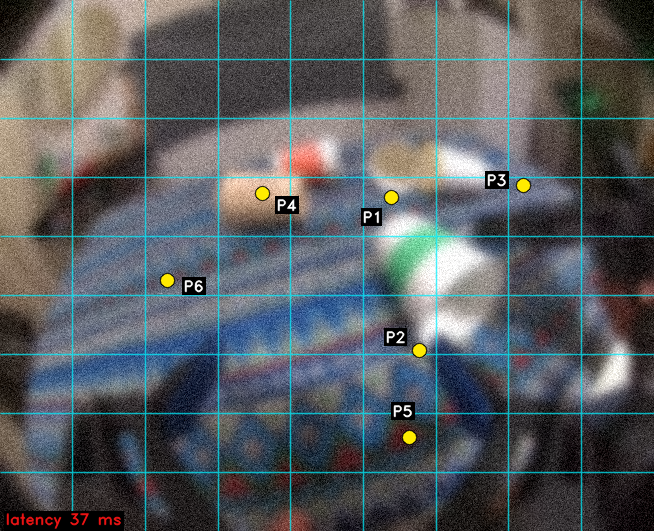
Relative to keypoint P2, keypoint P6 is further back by 2.8 inches.
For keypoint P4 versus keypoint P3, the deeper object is keypoint P3.
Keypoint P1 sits 12.4 inches from the camera.
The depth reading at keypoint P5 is 4.7 inches.
